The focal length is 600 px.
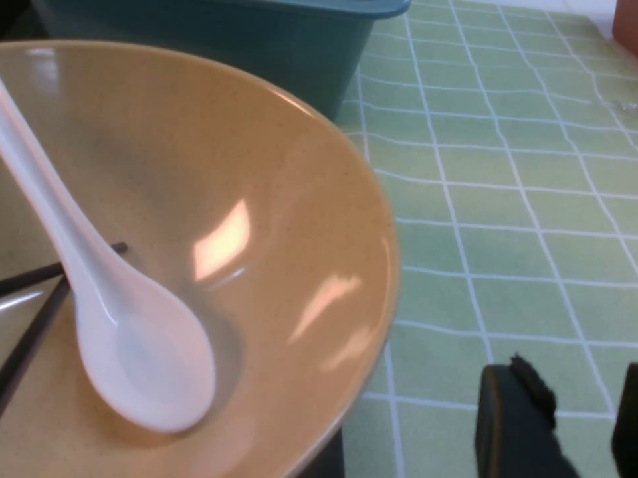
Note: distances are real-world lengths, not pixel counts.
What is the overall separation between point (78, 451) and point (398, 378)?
0.387ft

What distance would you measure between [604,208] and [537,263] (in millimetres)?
64

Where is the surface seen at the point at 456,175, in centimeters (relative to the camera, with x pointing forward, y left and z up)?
(33.8, -7.8, 3.6)

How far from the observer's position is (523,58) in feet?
1.47

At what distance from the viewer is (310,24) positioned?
0.30 m

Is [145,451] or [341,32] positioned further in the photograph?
[341,32]

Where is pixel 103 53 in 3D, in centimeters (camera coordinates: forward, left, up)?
(24.2, 8.4, 7.2)

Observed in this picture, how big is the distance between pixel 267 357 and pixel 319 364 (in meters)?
0.03

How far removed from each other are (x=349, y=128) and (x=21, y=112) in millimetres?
187

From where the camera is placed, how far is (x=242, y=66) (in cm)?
32.3

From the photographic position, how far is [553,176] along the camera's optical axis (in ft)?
1.11

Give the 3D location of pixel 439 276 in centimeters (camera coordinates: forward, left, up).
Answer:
(28.1, -5.7, -1.8)

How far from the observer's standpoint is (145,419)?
203 mm

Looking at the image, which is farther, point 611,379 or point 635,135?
point 635,135

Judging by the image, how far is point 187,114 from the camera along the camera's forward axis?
0.823 ft

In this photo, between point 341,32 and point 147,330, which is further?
point 341,32

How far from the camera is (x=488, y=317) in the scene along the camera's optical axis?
0.26m

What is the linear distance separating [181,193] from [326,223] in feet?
0.24

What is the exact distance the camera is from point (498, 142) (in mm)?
364

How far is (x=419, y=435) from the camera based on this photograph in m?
0.22

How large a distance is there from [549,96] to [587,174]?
0.09m
